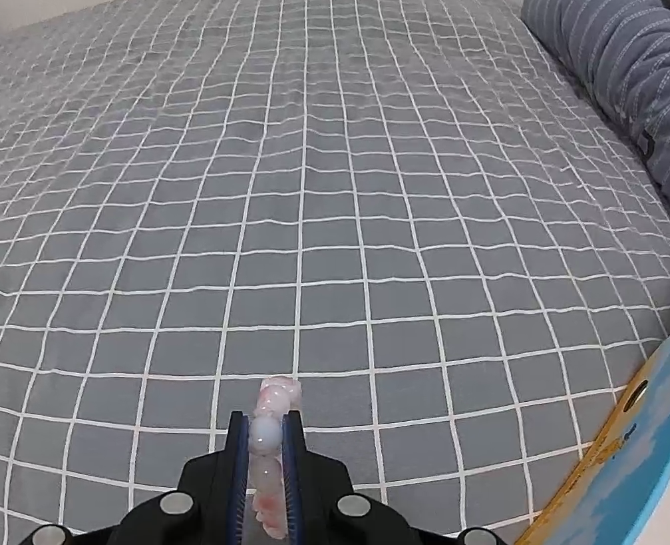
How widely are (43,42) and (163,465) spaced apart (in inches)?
39.97

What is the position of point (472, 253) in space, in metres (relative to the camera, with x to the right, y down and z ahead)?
(0.119, -0.018, 0.342)

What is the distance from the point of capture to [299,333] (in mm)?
276

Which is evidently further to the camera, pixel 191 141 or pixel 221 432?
pixel 191 141

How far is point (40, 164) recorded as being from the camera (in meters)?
0.424

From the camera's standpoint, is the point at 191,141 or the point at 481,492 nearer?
the point at 481,492

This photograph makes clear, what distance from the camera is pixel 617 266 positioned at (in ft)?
1.140

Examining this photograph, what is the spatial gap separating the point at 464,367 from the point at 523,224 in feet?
0.609

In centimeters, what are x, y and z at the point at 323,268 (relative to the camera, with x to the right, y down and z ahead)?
(-0.9, -0.3, 31.7)

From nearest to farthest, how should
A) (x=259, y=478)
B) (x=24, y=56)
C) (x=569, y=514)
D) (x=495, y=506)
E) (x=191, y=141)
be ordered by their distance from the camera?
(x=259, y=478)
(x=569, y=514)
(x=495, y=506)
(x=191, y=141)
(x=24, y=56)

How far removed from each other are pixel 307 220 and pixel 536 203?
249 millimetres

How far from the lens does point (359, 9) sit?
0.713 meters

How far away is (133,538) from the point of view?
0.052 metres

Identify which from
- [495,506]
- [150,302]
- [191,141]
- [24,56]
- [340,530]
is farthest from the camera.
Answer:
[24,56]

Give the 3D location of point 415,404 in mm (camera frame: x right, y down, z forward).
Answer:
(53, 81, 247)

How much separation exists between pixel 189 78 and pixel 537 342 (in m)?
0.583

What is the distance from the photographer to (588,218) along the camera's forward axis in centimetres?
39.5

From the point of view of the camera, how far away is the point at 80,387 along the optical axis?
23.6cm

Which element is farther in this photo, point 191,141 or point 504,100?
point 504,100

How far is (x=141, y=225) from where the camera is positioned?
1.132ft

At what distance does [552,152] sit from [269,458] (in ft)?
1.746

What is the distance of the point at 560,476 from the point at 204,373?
0.252 m

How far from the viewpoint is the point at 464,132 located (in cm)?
48.8
